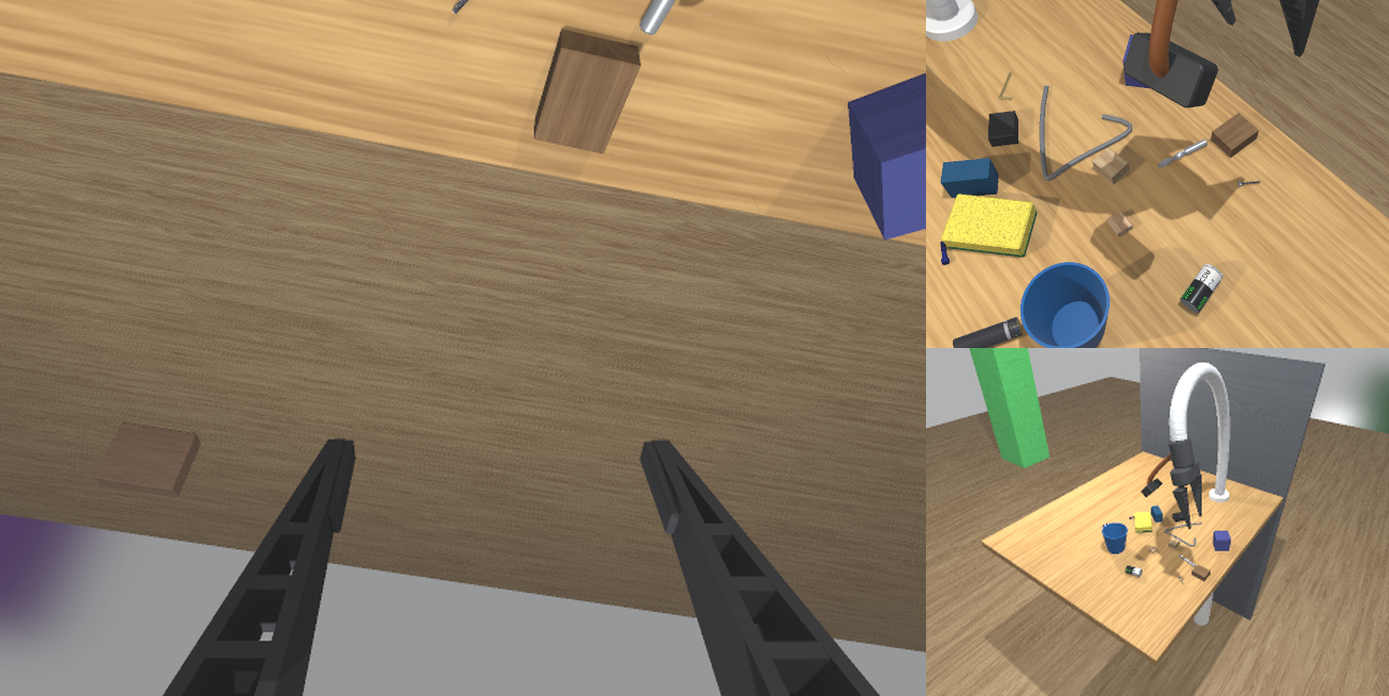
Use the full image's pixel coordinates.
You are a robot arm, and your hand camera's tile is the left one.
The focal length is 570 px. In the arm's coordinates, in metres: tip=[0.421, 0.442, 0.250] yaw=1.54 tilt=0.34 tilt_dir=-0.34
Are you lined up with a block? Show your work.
Block: at (585, 90)
Spot straight below the gripper: (529, 29)
Offset right in the picture ≈ 0.030 m
Offset up in the picture ≈ -0.018 m
Picture right, in the arm's axes = (cos(yaw), sin(yaw)) = (cos(1.54), sin(1.54)) = (0.031, 1.000)
Picture up, in the arm's axes = (-sin(yaw), cos(yaw)) = (-1.000, 0.031)
Move = offset right × picture right + offset up × picture up = 0.030 × (0.031, 1.000) + (-0.018) × (-1.000, 0.031) = (0.019, 0.029) m
Goal = tip + move = (0.421, 0.442) + (0.019, 0.029) = (0.440, 0.471) m
Length of the move = √(0.019² + 0.029²) = 0.035 m
Lined up (within 0.02 m)? 0.035 ≥ 0.02, so no
